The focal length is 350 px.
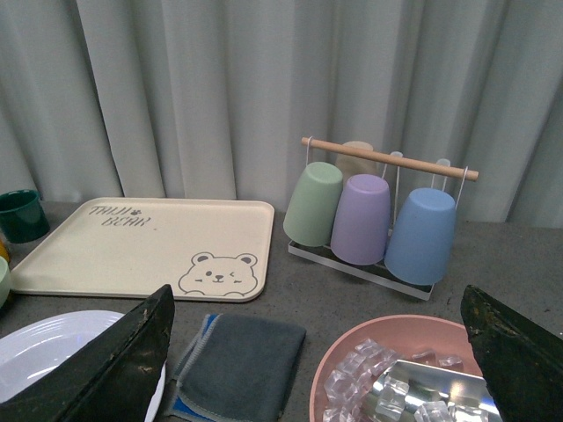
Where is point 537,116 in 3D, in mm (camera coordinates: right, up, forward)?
(420, 162, 569)

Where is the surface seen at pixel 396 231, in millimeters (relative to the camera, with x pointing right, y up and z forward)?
(144, -21, 440)

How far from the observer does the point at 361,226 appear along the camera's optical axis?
0.444 metres

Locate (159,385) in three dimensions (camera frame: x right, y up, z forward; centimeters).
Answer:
(-12.7, -17.7, 36.1)

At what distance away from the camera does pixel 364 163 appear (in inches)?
20.81

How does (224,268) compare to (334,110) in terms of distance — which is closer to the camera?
(224,268)

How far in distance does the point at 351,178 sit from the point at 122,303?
354mm

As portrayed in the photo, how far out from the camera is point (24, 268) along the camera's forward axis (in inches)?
21.14

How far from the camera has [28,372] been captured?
1.242 feet

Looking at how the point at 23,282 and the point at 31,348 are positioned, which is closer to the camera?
the point at 31,348

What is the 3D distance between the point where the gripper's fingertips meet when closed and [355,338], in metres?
0.249

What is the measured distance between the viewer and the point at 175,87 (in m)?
0.567

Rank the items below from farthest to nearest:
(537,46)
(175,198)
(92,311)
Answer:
(175,198) > (537,46) > (92,311)

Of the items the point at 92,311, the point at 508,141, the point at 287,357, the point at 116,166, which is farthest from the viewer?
the point at 116,166

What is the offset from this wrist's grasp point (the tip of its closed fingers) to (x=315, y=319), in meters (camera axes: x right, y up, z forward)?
(0.036, -0.114, 0.359)

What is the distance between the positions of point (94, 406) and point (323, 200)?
0.417 meters

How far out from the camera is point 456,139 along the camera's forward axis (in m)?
0.605

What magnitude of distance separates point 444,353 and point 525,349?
11.60 inches

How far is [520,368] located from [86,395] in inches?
3.57

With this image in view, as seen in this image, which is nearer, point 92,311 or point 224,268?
point 92,311

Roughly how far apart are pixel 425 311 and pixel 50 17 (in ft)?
2.288

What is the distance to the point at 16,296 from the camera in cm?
49.2

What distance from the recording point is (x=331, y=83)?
1.974 feet

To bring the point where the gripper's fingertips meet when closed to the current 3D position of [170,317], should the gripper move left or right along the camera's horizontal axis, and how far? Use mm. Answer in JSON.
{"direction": "left", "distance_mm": 39}

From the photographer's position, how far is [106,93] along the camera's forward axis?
0.570 meters

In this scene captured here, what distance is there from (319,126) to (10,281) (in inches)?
21.32

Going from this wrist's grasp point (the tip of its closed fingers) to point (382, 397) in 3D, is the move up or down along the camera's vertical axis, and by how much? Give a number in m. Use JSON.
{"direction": "down", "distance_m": 0.130}
